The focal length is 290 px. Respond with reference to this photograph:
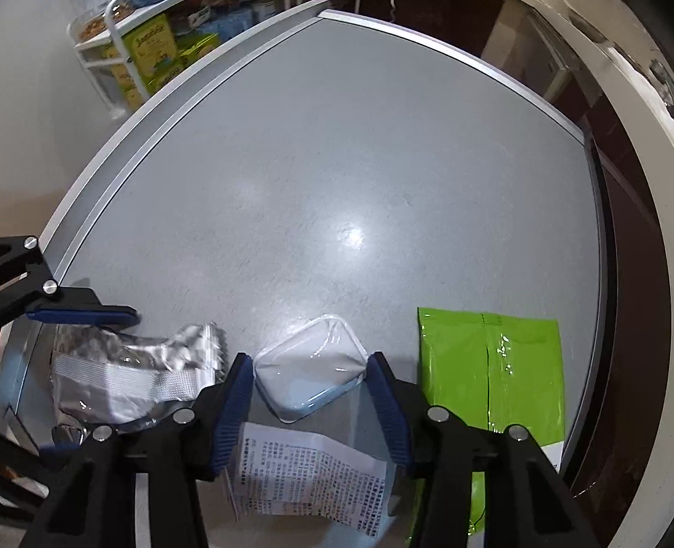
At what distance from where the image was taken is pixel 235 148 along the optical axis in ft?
0.490

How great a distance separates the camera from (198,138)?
0.151 m

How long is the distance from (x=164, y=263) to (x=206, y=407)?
0.273ft

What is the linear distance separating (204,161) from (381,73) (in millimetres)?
154

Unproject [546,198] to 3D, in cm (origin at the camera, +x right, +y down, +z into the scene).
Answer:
(15.2, -5.6, 16.0)

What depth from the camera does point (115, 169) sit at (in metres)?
0.132

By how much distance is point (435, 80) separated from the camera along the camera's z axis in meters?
0.191

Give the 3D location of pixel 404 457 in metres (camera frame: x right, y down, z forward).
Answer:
(0.019, 0.049, 0.064)

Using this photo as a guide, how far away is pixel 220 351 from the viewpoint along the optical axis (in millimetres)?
112

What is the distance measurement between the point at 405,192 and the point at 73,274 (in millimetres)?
201

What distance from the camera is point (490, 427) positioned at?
9.9 centimetres

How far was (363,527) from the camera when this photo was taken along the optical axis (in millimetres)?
88

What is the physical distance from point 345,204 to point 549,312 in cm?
13.3

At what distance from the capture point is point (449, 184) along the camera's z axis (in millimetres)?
152

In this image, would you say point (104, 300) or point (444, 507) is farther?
point (104, 300)

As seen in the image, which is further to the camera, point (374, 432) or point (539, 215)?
point (539, 215)

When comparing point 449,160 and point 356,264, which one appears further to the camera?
point 449,160

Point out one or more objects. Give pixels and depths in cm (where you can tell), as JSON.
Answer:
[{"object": "clear plastic packet", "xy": [311, 375]}, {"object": "table", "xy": [325, 143], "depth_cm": 15.4}, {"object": "printed white paper slip", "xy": [311, 481], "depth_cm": 9.6}, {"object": "green packet", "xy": [491, 375], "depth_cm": 11.1}]
